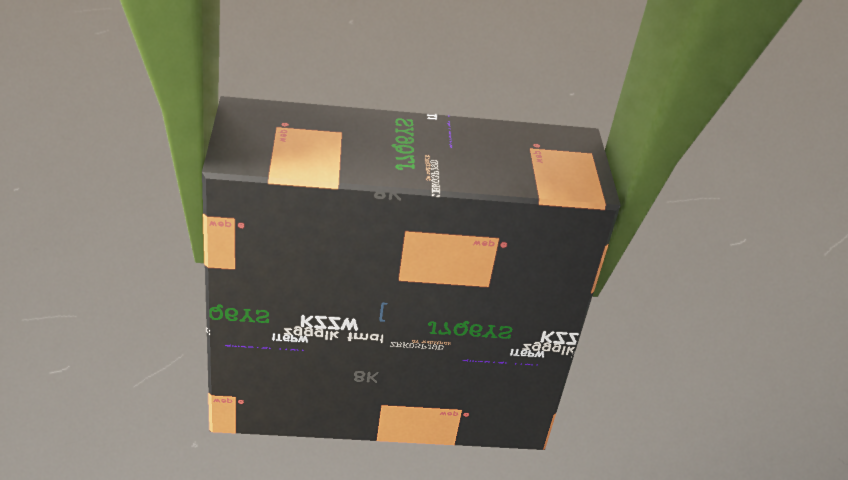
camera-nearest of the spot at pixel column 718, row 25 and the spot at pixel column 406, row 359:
The spot at pixel column 718, row 25.
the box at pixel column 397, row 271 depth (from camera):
0.200 metres.
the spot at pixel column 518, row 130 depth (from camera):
0.208 metres.
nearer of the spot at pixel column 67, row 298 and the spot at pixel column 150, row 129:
The spot at pixel column 67, row 298.
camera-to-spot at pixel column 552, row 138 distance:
0.207 metres.
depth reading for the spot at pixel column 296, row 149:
0.194 metres.
